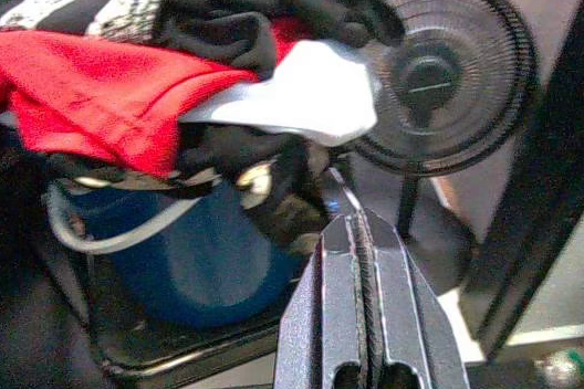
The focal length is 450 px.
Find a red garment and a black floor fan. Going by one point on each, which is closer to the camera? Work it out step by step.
Red garment: at (102, 100), depth ≈ 26.9 cm
Black floor fan: at (456, 87), depth ≈ 75.6 cm
Comparison: 26.9 < 75.6
Closer: red garment
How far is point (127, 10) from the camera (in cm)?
27.8
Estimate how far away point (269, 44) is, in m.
0.286
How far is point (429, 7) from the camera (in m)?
0.709
